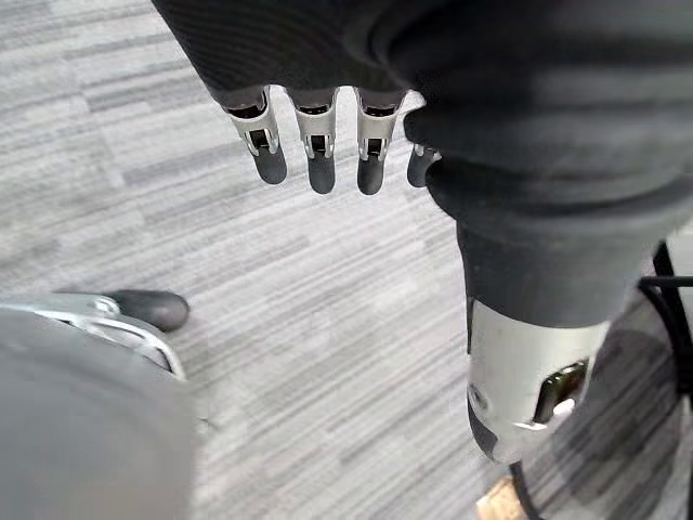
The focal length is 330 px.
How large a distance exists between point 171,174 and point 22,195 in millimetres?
189

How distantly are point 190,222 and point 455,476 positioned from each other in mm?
733

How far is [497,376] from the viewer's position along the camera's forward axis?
8.2 centimetres

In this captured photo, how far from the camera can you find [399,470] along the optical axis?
65.6 cm

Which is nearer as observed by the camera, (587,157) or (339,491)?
(587,157)

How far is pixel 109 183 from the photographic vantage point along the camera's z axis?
48.7cm

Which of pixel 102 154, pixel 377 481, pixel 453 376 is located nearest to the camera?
pixel 102 154

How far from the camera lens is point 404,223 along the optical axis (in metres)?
0.663

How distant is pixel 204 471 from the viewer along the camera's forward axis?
525mm

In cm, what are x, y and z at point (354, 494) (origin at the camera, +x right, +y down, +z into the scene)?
(-0.2, 42.4, 62.0)

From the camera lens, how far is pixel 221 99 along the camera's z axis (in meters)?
0.110

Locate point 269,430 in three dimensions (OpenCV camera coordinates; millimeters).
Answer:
(-149, 276, 563)

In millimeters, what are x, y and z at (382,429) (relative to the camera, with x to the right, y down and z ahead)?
(53, 313, 642)

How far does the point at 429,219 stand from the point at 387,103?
572 mm

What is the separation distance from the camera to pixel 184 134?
0.526 m

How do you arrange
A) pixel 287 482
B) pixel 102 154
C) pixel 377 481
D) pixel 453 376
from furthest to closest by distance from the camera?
pixel 453 376 > pixel 377 481 > pixel 287 482 > pixel 102 154

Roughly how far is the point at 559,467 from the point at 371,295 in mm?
671

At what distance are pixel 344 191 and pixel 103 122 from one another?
15.19 inches

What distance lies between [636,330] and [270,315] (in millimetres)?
1015

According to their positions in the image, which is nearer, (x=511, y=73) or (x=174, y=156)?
(x=511, y=73)

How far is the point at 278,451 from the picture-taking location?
0.569 m

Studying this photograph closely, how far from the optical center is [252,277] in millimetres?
555

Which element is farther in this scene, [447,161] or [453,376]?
[453,376]
